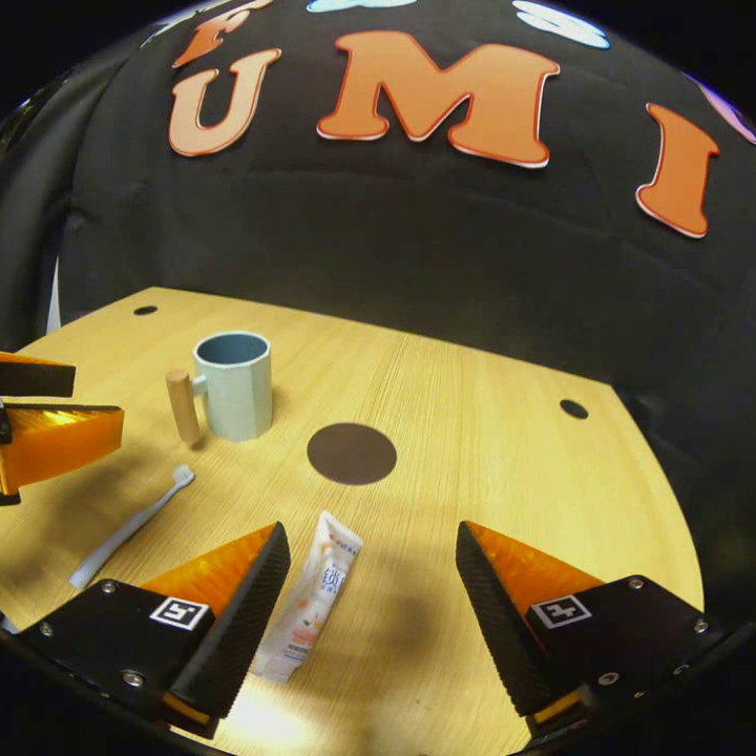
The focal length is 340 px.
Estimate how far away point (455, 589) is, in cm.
20.4
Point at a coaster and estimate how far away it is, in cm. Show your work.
Location: (352, 454)
Opposite edges: (308, 454), (396, 454)
Span in pixels = 396 − 308 = 88 px
True span ≈ 8.7 cm
Depth = focal length × true span / span in pixels = 340 × 8.7 / 88 = 33.6 cm
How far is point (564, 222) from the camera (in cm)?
38.2
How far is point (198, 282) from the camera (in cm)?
65.9
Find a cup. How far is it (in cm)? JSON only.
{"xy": [232, 383], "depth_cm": 27.5}
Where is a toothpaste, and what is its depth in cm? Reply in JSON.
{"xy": [311, 597], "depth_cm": 17.3}
